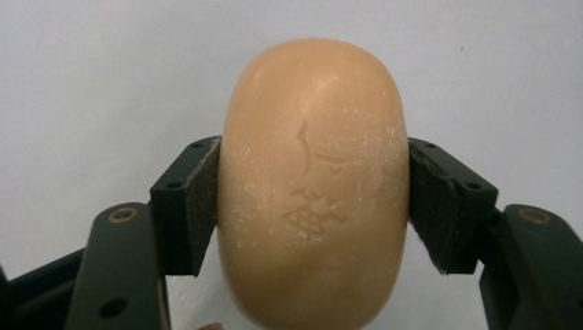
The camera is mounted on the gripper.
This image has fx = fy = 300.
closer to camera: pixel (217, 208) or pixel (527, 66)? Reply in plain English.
Pixel (217, 208) is nearer.
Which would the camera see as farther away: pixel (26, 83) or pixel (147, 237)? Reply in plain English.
The farther one is pixel (26, 83).
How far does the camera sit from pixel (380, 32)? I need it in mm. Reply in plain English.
163 mm from the camera.
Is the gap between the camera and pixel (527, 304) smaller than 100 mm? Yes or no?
Yes.
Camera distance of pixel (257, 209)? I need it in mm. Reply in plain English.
The depth is 83 mm.
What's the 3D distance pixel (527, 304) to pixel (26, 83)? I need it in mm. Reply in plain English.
Just about 219 mm.
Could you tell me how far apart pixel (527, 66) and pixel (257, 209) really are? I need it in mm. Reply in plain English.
I get 173 mm.
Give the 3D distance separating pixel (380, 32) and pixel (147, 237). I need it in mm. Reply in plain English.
My estimate is 155 mm.
